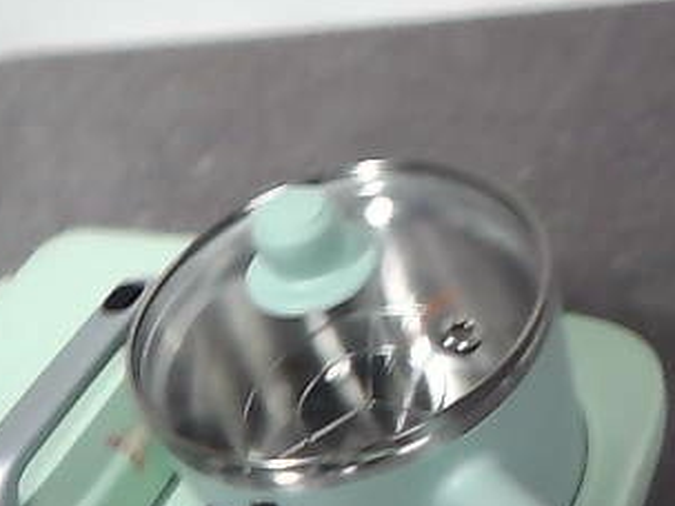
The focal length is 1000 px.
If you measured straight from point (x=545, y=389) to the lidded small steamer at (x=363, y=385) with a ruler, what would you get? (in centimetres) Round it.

6 cm

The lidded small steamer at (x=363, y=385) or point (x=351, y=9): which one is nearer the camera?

the lidded small steamer at (x=363, y=385)

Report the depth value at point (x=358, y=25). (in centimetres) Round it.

87 cm

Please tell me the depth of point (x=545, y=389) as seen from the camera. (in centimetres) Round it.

34 cm

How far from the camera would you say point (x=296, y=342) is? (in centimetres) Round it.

38 cm

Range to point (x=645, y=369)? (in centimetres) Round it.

41 cm

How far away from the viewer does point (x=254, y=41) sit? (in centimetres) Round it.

92 cm

